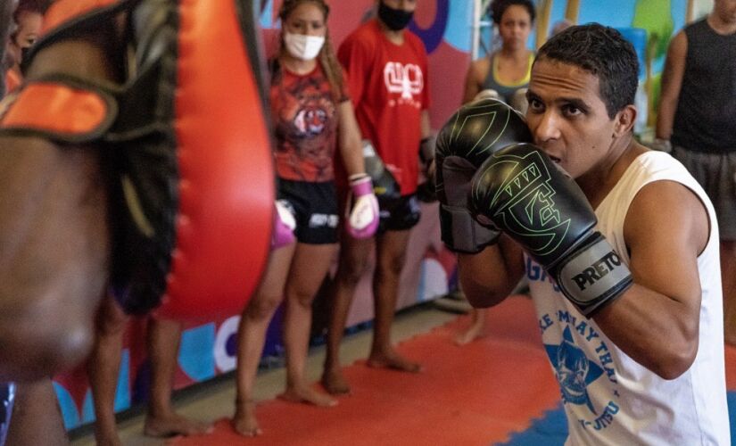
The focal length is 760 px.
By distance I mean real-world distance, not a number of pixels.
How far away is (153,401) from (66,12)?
210 cm

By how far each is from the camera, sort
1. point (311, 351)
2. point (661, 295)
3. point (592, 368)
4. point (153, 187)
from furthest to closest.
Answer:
point (311, 351) > point (592, 368) > point (661, 295) > point (153, 187)

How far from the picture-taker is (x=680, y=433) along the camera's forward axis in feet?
4.29

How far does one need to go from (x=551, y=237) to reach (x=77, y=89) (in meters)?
0.76

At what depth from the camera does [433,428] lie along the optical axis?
2.68 m

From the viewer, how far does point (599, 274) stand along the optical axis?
115cm

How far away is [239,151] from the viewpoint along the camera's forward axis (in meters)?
0.65

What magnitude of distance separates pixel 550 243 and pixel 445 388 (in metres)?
2.00

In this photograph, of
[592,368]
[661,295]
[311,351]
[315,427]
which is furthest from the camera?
[311,351]

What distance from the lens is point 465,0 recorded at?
406 centimetres

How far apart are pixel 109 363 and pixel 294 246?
73 cm

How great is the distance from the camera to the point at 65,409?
253 cm

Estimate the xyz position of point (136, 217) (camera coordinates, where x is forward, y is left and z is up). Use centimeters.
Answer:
(66, 20, 1)

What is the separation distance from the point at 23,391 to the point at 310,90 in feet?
5.21

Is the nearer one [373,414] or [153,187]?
[153,187]

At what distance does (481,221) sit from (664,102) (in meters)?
2.52

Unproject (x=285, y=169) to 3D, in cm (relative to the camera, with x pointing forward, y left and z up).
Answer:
(266, 29, 19)

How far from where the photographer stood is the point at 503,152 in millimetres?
1265

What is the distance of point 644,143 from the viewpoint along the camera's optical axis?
390 cm

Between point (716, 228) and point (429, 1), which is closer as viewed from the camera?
point (716, 228)

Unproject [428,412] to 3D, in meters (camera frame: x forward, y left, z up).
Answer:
(2.83, -0.23, -0.71)

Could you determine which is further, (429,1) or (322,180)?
(429,1)

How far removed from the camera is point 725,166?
3381mm
